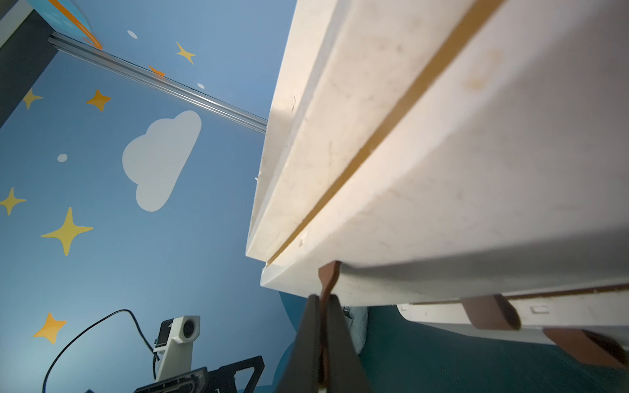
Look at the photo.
If you measured from the camera, would point <110, 13> or point <187, 377> be closer?
[A] point <187, 377>
[B] point <110, 13>

[A]

If you measured from the camera, would point <521, 350> or point <112, 346> be closer?
[A] point <521, 350>
[B] point <112, 346>

[A]

If you measured from the camera, would point <318, 253> or point <89, 234> be closer?
[A] point <318, 253>
[B] point <89, 234>

[A]

How far from the camera would you say point <88, 365> is?
[A] 15 centimetres
[B] 53 centimetres
[C] 28 centimetres

[B]

how far is point <112, 346> from point <318, 253> in real life
[A] 25 centimetres
[B] 76 centimetres
[C] 14 centimetres
[D] 43 centimetres

[B]

